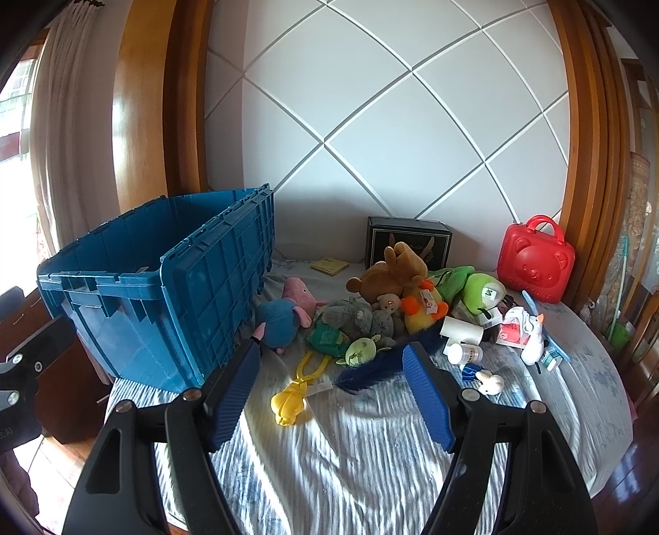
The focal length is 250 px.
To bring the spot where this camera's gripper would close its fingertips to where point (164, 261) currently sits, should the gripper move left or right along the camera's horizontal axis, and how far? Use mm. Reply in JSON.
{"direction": "left", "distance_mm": 186}

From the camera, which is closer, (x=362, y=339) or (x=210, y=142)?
(x=362, y=339)

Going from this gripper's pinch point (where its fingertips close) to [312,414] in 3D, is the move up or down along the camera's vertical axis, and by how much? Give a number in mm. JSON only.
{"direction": "down", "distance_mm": 202}

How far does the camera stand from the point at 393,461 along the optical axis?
0.321 m

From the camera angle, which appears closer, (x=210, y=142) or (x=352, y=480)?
(x=352, y=480)

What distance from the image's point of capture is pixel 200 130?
69.3 cm

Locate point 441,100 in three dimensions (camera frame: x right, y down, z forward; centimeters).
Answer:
(39.3, -62.5, 65.9)

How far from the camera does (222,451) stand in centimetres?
32.2

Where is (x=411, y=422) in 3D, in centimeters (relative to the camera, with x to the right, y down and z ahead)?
(14.7, 25.8, 38.4)

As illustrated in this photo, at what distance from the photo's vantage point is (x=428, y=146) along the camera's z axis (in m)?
0.750

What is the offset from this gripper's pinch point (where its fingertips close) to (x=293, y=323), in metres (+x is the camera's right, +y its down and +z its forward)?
(-0.078, 0.061, 0.415)

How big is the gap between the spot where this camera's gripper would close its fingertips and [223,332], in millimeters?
314

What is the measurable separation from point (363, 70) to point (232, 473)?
1.108m

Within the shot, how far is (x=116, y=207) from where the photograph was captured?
3.143ft

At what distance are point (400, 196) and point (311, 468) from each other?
84.7 centimetres

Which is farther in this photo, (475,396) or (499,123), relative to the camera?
(499,123)

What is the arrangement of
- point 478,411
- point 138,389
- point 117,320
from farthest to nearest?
point 138,389, point 117,320, point 478,411

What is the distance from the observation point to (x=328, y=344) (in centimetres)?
52.8

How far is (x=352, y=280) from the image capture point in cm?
61.9

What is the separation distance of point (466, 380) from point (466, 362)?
4.1 centimetres

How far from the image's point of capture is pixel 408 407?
1.365ft

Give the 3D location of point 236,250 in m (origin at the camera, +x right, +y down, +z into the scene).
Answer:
(-0.167, -0.051, 0.436)

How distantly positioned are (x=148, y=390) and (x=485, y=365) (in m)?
0.761

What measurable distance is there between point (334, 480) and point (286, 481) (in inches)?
2.88

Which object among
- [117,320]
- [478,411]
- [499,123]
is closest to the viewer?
[478,411]

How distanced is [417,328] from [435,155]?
61.4 centimetres

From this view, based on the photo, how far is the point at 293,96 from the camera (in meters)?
0.701
